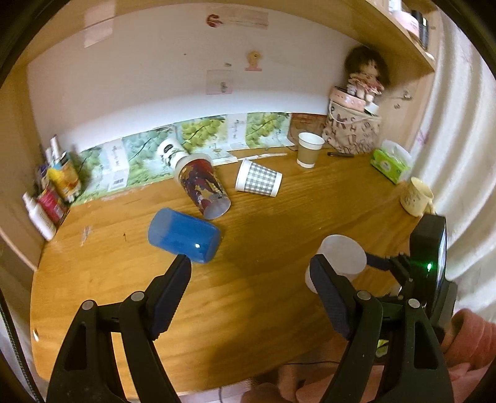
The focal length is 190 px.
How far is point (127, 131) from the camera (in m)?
0.400
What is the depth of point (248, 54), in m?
0.382
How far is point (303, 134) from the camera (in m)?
0.484
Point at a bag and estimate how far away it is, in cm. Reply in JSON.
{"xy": [350, 130], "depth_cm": 53.2}
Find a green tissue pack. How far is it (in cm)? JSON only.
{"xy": [391, 160], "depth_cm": 48.6}
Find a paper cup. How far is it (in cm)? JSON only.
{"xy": [257, 179], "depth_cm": 37.1}
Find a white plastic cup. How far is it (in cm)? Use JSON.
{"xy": [341, 251], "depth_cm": 21.6}
